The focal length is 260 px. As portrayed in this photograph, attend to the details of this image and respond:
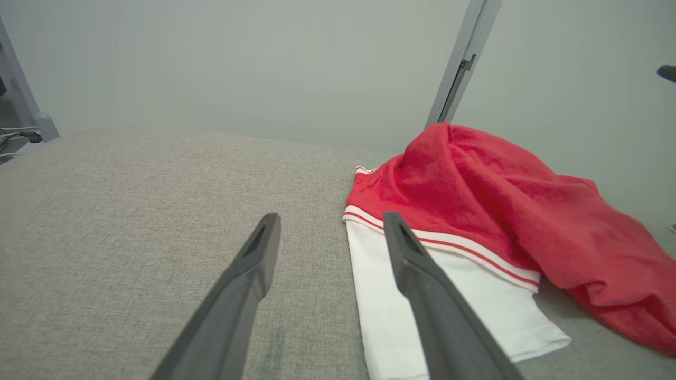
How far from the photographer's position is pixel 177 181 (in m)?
0.243

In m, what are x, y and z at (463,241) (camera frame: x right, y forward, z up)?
(0.099, 0.204, -0.045)

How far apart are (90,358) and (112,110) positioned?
0.677 m

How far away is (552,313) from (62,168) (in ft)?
1.454

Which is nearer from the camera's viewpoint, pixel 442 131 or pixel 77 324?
pixel 77 324

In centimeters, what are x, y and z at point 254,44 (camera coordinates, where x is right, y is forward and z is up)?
(-17.0, 53.5, 29.2)

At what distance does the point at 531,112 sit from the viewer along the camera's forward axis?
0.642 m

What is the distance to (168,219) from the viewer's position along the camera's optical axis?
20.1cm

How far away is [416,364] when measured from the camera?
140 mm

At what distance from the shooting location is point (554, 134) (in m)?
0.674

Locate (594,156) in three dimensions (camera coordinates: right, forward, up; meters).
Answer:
(0.729, 0.709, 0.081)

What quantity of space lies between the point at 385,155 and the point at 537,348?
0.266m

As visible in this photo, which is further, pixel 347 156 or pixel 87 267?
pixel 347 156

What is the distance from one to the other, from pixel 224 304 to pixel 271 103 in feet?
1.953

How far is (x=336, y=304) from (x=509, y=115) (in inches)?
27.52

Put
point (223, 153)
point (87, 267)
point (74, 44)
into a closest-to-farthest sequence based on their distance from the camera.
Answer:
1. point (87, 267)
2. point (223, 153)
3. point (74, 44)

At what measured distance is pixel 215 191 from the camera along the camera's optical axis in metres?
0.238

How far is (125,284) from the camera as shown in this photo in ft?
0.504

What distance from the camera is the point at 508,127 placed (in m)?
0.665

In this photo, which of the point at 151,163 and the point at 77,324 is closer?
the point at 77,324

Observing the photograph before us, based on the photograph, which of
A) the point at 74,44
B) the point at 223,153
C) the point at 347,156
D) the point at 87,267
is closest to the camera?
the point at 87,267

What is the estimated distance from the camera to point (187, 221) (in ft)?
0.662

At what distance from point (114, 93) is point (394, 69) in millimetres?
633
